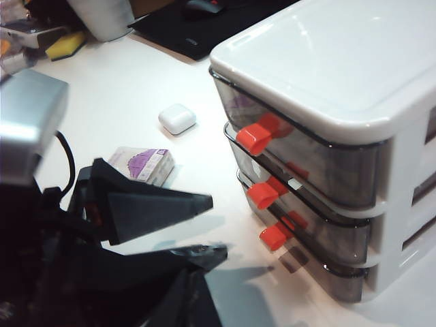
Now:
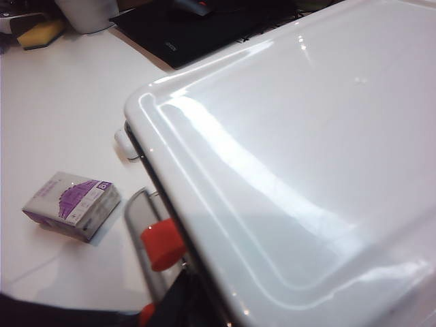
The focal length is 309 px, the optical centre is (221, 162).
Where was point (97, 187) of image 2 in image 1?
[157, 153]
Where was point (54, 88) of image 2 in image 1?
[90, 89]
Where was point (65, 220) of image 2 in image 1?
[137, 179]
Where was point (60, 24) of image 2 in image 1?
[82, 35]
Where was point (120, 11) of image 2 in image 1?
[136, 18]
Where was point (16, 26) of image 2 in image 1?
[41, 41]
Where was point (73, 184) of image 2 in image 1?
[136, 154]
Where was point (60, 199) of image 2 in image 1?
[128, 165]
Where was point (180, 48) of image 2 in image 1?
[199, 42]
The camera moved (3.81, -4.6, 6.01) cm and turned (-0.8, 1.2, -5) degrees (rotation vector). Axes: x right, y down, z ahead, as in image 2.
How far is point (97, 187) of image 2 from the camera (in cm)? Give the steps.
Match in image 1: (157, 153)
Lens distortion: small
Corrected for the turn = (157, 153) rotated by (0.8, -1.2, 5) degrees = (151, 143)
Parallax in x = 151 − 97 = 54 px
Pixels from centre = 151 − 221 = -70 px
Depth = (focal length × move right − pixels from centre × move ahead) ÷ parallax = (309 × 3.81 − (-70) × 6.01) ÷ 54 = (1177.29 − (-420.7)) ÷ 54 = 1597.99 ÷ 54 = 29.6 cm
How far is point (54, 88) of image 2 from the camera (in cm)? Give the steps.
Match in image 1: (90, 89)
Lens distortion: small
Corrected for the turn = (90, 89) rotated by (0.8, -1.2, 5) degrees = (89, 72)
Parallax in x = 89 − 54 = 35 px
Pixels from centre = 89 − 221 = -132 px
Depth = (focal length × move right − pixels from centre × move ahead) ÷ parallax = (309 × 3.81 − (-132) × 6.01) ÷ 35 = (1177.29 − (-793.32)) ÷ 35 = 1970.61 ÷ 35 = 56.3 cm
